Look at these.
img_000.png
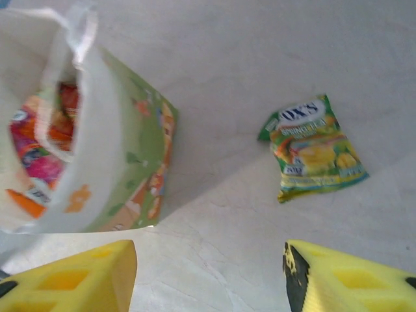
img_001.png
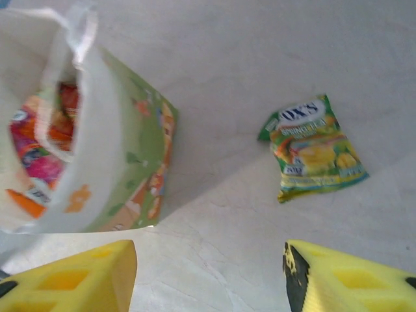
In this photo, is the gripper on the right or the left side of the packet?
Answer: Left.
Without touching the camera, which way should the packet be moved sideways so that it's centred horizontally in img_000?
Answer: Left.
